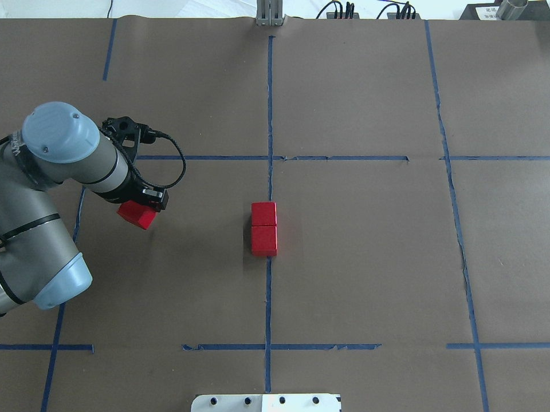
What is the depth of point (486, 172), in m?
0.890
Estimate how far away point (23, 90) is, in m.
0.955
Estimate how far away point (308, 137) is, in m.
0.922
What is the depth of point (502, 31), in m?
1.028
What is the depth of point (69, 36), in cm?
101.9
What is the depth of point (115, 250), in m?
0.820
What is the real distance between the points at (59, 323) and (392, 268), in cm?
65.8
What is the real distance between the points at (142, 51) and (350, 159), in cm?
58.2
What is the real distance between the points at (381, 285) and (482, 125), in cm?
45.8
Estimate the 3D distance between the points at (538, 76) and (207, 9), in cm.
91.5
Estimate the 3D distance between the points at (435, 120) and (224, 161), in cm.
49.8
